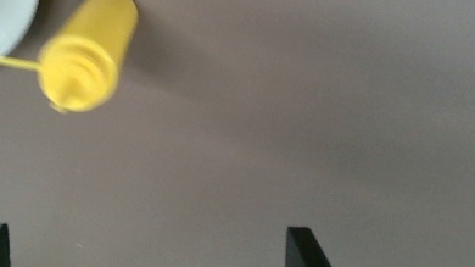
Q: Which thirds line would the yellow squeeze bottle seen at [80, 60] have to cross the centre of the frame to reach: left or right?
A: right
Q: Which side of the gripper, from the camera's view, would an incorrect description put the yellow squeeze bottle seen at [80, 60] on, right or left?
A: right
